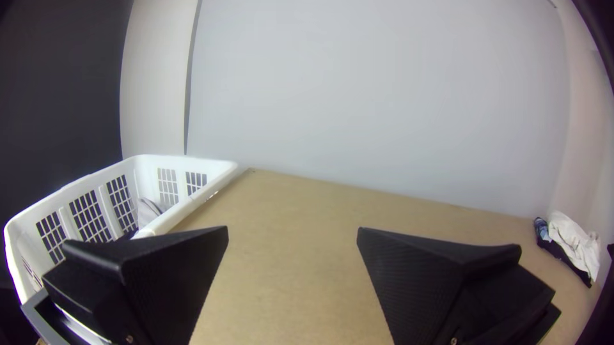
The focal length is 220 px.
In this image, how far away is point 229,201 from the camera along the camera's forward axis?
1.283 feet

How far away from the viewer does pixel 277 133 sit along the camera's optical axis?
76.7cm

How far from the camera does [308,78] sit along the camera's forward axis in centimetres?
68.0

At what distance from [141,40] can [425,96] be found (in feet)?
4.295

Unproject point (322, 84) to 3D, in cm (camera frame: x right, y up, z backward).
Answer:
(10.2, 30.5, -67.4)

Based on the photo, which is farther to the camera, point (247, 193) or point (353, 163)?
point (353, 163)

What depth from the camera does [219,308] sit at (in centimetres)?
18.4

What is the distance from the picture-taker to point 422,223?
1.257 feet

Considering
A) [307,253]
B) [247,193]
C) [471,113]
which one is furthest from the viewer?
[471,113]

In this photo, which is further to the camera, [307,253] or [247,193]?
[247,193]

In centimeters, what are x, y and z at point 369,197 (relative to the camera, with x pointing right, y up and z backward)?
(17.8, -4.6, -47.8)

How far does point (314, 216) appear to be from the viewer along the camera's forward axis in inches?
14.91

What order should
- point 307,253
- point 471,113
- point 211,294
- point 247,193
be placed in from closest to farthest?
1. point 211,294
2. point 307,253
3. point 247,193
4. point 471,113

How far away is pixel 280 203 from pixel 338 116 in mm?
417

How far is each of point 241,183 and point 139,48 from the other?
3.345 feet

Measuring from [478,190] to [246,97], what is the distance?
3.140ft

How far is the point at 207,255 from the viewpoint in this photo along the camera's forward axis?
8.1cm

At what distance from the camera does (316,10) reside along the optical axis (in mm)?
591

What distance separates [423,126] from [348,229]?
512 millimetres

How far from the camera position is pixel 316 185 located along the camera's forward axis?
1.661 feet

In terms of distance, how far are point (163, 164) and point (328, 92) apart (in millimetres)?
571

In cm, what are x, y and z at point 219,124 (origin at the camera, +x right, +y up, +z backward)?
(-28.3, 20.6, -81.4)

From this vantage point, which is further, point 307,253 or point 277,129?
point 277,129
